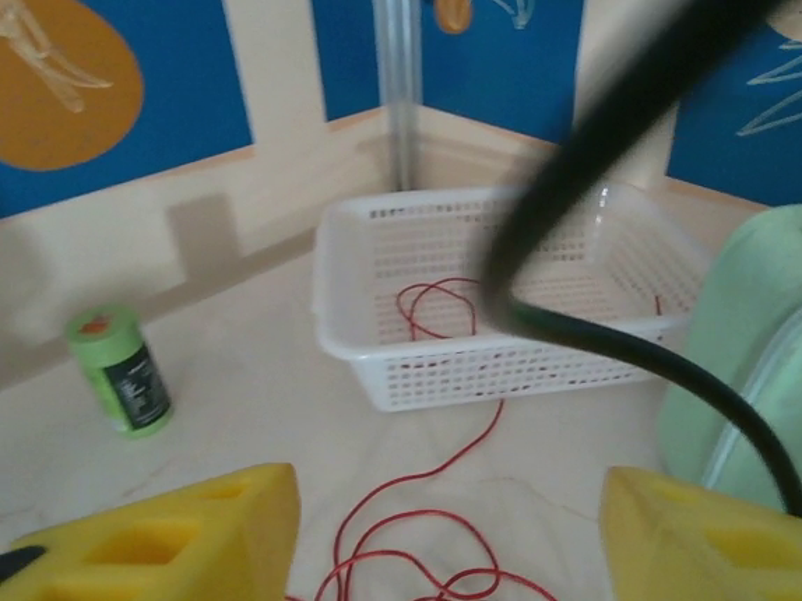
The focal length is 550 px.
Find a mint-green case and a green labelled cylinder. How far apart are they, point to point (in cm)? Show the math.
Mint-green case: pixel (783, 340), depth: about 26.3 cm
Green labelled cylinder: pixel (120, 366), depth: about 41.8 cm
Difference across the image: about 41.3 cm
Depth difference = 41.8 - 26.3 = 15.5 cm
Distance = sqrt(difference across the image^2 + depth difference^2) = sqrt(41.3^2 + 15.5^2) = 44.1 cm
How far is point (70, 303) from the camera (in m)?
0.592
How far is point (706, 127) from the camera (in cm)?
54.0
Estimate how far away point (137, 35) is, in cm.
53.6
